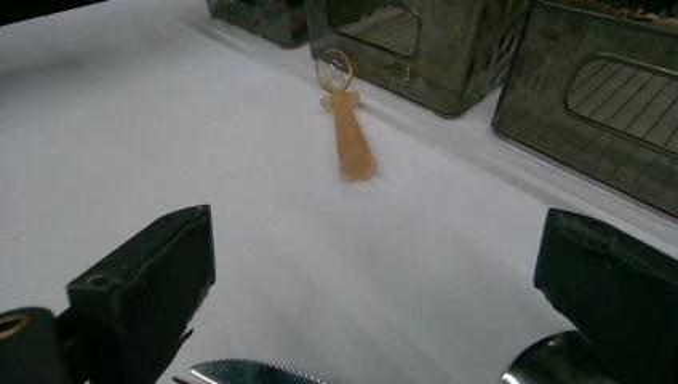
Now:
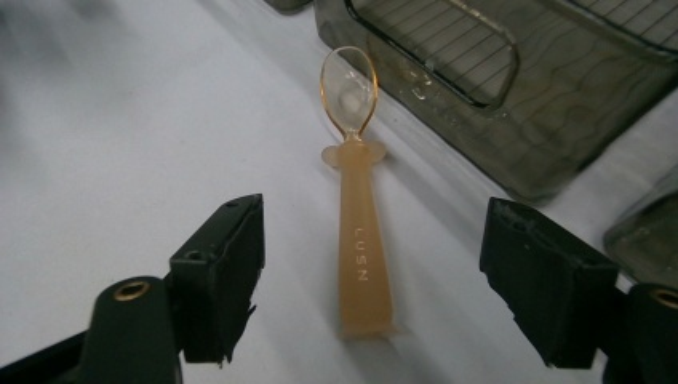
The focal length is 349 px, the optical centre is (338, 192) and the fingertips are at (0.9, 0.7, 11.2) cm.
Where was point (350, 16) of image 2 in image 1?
[332, 31]
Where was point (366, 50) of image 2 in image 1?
[343, 50]
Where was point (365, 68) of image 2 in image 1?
[343, 63]
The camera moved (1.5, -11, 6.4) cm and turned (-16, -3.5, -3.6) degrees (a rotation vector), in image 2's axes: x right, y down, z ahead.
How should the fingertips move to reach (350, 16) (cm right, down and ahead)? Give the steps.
In image 1: (332, 31)
Lens distortion: small
With the camera's turn undone = (332, 31) rotated by (16, 3.5, 3.6) degrees = (370, -109)
Parallax in y = -109 - 16 = -125 px
Pixels from centre = -109 - 192 = -301 px
Depth = (focal length · move down - pixels from centre · move ahead) / parallax = (349 · (-11) - (-301) · 6.4) / (-125) = (-3839 - (-1926.4)) / (-125) = -1912.6 / (-125) = 15.3 cm
Right of the camera = (x - centre x) · depth / focal length = (350 - 338) · 15.3 / 349 = 0.5 cm
Down from the camera = (y - centre y) · depth / focal length = (16 - 192) · 15.3 / 349 = -7.7 cm
From the fingertips = (right, down, depth) - fingertips = (0.5, -7.7, 15.3) - (0.9, 0.7, 11.2) = (-0.4, -8.4, 4.1) cm
Between the fingers? no
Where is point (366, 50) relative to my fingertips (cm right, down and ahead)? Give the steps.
In image 1: (343, 50)
Lens distortion: small
With the camera's turn undone = (343, 50) rotated by (16, 3.5, 3.6) degrees = (381, -81)
Parallax in y = -81 - 50 = -131 px
Pixels from centre = -81 - 192 = -273 px
Depth = (focal length · move down - pixels from centre · move ahead) / parallax = (349 · (-11) - (-273) · 6.4) / (-131) = (-3839 - (-1747.2)) / (-131) = -2091.8 / (-131) = 16.0 cm
Right of the camera = (x - centre x) · depth / focal length = (366 - 338) · 16.0 / 349 = 1.3 cm
Down from the camera = (y - centre y) · depth / focal length = (50 - 192) · 16.0 / 349 = -6.5 cm
From the fingertips = (right, down, depth) - fingertips = (1.3, -6.5, 16.0) - (0.9, 0.7, 11.2) = (0.4, -7.2, 4.8) cm
Between the fingers? no
